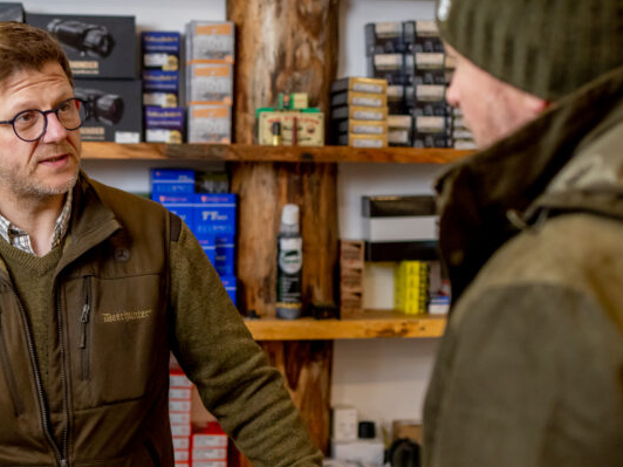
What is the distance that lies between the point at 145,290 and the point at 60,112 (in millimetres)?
408

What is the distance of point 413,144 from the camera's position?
3.32 m

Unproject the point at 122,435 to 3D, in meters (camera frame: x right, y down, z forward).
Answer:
(-0.38, 0.41, 1.83)

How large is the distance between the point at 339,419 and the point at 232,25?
1.44 metres

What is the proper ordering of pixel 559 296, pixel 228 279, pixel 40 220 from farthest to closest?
pixel 228 279, pixel 40 220, pixel 559 296

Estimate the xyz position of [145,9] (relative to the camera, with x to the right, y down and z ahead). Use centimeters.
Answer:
(-58, -78, 329)

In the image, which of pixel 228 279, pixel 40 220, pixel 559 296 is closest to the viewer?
pixel 559 296

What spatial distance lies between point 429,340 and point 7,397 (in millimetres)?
2134

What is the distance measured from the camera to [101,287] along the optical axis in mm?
1867

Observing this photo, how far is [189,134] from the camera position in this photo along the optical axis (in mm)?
3169

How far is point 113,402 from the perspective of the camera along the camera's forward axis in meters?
1.82

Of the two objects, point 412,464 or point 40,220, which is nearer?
point 40,220

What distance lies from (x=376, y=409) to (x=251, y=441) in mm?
1702

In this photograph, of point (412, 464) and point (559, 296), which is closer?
point (559, 296)

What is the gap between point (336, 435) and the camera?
3388 millimetres

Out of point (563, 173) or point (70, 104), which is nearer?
point (563, 173)

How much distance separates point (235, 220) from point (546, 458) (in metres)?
2.60

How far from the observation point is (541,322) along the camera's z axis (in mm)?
689

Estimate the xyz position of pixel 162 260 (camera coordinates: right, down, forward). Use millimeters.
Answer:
(-313, 56, 1932)

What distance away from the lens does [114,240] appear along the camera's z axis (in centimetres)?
191

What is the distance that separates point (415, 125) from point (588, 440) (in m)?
2.70

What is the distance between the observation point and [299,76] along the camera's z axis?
321 centimetres

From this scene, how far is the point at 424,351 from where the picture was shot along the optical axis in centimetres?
359
